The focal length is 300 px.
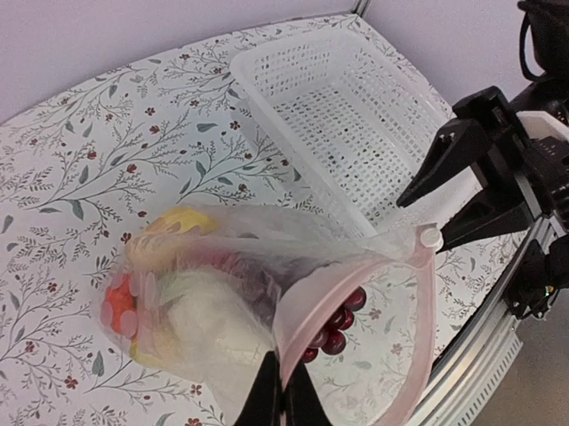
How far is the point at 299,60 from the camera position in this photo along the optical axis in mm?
452

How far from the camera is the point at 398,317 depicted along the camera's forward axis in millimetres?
389

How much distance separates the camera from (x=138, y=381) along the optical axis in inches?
11.62

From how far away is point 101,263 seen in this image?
340mm

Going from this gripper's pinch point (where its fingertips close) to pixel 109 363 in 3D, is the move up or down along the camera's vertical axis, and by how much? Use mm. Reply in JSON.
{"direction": "down", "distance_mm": 136}

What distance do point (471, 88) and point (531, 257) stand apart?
41.4 centimetres

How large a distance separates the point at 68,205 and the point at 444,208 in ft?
1.700

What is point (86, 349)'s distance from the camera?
0.294m

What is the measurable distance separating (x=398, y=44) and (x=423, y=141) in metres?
0.406

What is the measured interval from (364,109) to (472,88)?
1.079 ft

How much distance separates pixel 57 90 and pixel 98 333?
0.426 m

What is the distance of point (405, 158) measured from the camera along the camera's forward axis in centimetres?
50.5

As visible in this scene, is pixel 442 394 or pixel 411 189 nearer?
pixel 411 189

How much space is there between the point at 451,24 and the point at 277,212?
2.016ft

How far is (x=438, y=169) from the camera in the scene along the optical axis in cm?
17.6

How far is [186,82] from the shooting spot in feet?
1.562

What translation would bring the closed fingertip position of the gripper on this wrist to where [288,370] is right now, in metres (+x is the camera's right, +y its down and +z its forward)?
(0.002, -0.006, -0.016)

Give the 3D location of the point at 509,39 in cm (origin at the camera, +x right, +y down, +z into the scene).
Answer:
(48.8, -36.4, 45.0)

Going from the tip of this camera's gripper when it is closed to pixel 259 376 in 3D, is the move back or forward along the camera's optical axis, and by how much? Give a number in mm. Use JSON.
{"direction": "back", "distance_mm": 18}

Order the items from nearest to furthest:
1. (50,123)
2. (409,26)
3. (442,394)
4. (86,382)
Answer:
(86,382), (442,394), (50,123), (409,26)

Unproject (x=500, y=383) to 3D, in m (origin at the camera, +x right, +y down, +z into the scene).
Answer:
(0.387, 0.309, 0.376)

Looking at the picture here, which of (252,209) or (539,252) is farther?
(539,252)

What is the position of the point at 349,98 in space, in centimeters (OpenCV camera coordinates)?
(12.7, -20.6, 53.1)

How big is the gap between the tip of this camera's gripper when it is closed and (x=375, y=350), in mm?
332

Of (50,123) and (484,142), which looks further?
(50,123)

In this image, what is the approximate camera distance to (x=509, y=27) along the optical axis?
435 millimetres

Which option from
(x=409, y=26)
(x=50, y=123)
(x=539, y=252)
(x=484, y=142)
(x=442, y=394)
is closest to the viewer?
(x=484, y=142)
